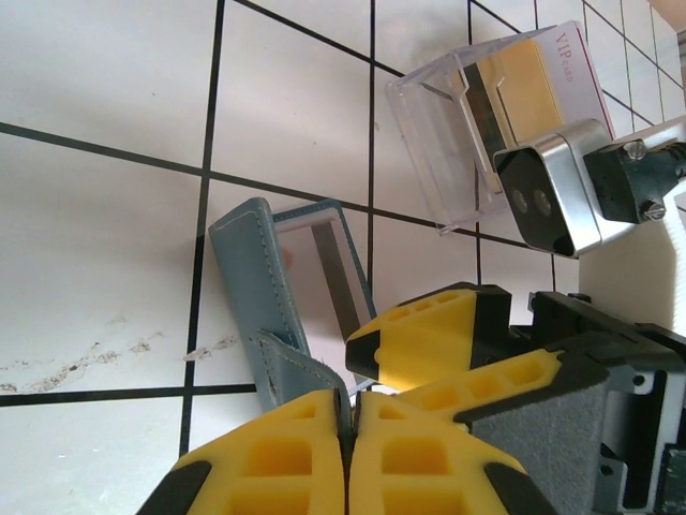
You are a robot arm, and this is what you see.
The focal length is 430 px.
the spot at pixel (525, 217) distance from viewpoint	16.3 cm
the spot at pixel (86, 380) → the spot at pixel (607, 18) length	63.6 cm
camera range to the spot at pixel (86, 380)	16.4 cm
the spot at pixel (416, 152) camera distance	28.5 cm
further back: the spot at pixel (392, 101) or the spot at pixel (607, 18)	the spot at pixel (607, 18)
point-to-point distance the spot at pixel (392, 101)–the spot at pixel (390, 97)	0.3 cm
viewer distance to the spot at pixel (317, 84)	24.7 cm
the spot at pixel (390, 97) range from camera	27.9 cm
